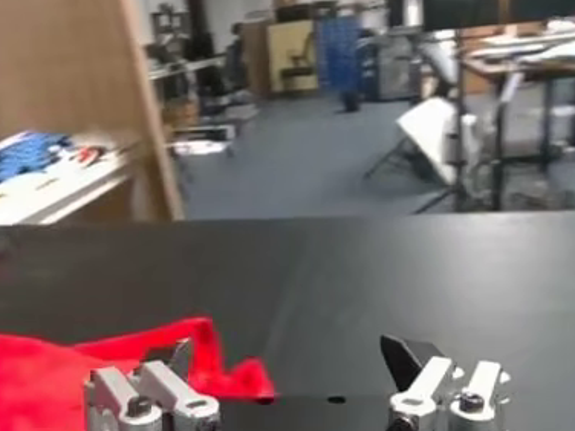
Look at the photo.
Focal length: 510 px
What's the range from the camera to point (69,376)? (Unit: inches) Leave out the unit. 12.4
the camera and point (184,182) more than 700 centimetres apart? no
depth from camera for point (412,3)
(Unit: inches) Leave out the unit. 109.3
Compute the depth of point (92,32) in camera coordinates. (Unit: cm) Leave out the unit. 143.8
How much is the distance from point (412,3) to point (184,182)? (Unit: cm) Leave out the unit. 203.1
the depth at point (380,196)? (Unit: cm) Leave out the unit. 303.1
